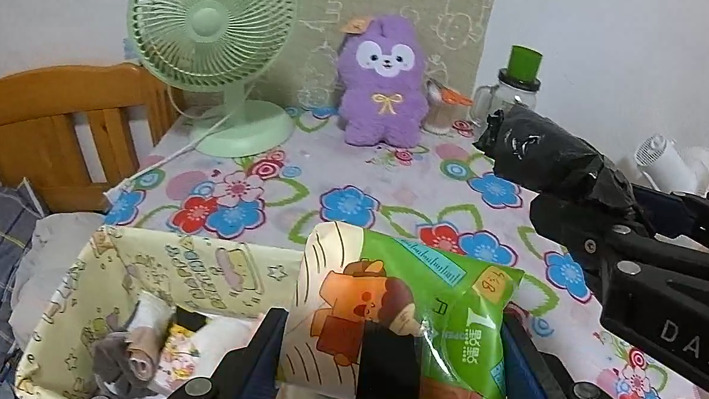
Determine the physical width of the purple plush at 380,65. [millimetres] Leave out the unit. 126
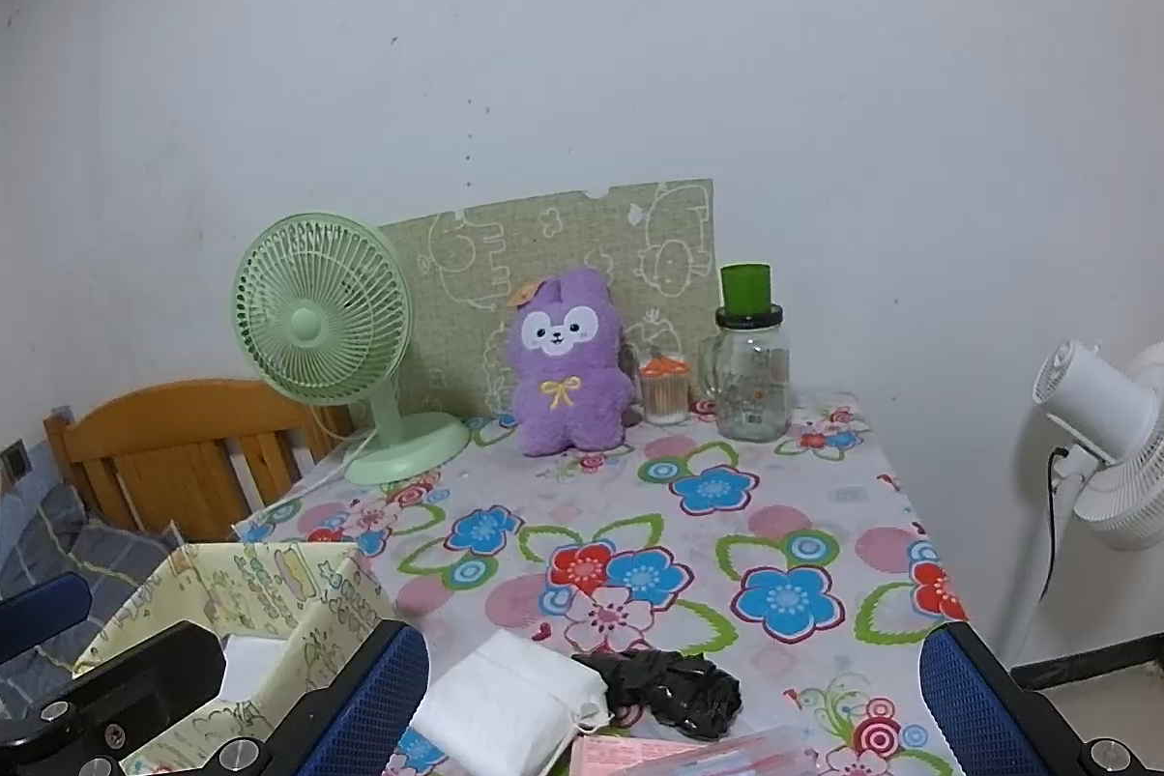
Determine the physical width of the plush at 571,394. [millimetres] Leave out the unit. 123
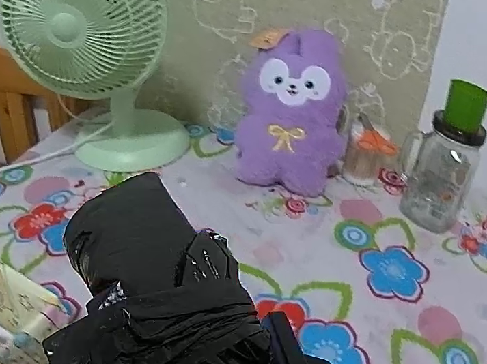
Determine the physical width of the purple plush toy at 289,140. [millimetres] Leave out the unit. 118
